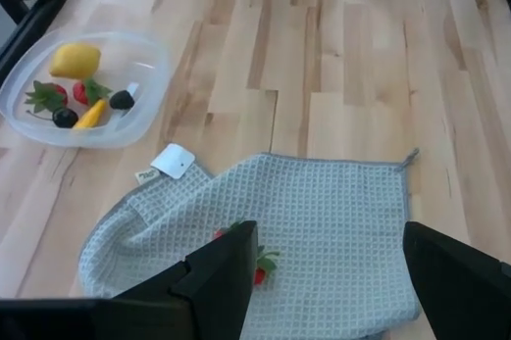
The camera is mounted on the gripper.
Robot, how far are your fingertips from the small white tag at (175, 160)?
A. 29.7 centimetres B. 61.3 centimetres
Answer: A. 29.7 centimetres
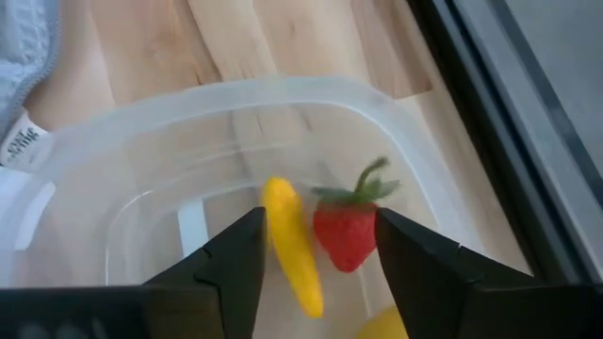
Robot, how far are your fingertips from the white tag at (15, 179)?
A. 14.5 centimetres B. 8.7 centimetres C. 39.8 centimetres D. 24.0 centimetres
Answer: A. 14.5 centimetres
